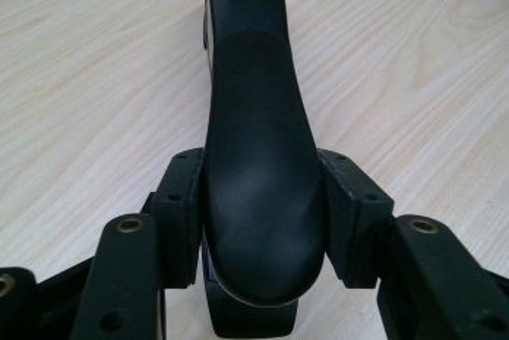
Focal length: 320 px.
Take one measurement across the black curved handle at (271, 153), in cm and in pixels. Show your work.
True size ≈ 3.6 cm
Opposite edges: (205, 153), (316, 153)
Size in the image = 316 - 205 = 111 px
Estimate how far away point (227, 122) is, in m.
0.105
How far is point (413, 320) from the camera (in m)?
0.066
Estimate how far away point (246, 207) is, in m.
0.090
